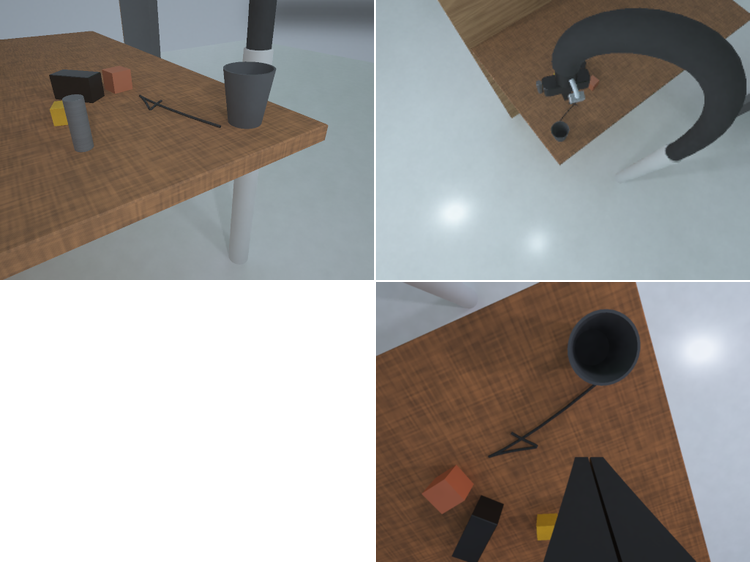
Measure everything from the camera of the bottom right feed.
[request] Relative to the camera, is the surface at 669,501 nearer than the cup @ 603,347? Format: JSON
[reply] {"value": false}
[request] Tell me how far into the scene the surface at 482,406 sits, measured from the camera. [inches] Format: JSON
[reply] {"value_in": 13.7}
[request] Let me know the depth of the cube @ 448,490. [inches] Format: JSON
[reply] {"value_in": 13.4}
